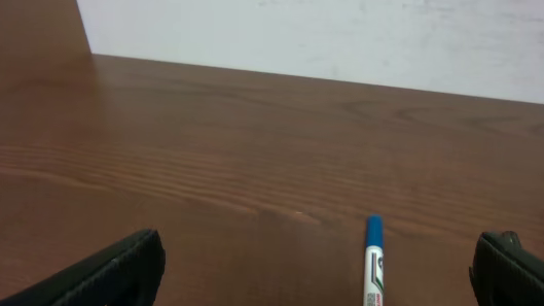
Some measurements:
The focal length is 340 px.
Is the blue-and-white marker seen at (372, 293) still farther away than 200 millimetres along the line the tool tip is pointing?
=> nope
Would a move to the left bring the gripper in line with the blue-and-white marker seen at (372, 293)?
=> nope
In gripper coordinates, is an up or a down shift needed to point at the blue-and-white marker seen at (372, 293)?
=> down
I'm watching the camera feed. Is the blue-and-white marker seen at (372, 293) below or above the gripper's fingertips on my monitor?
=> below
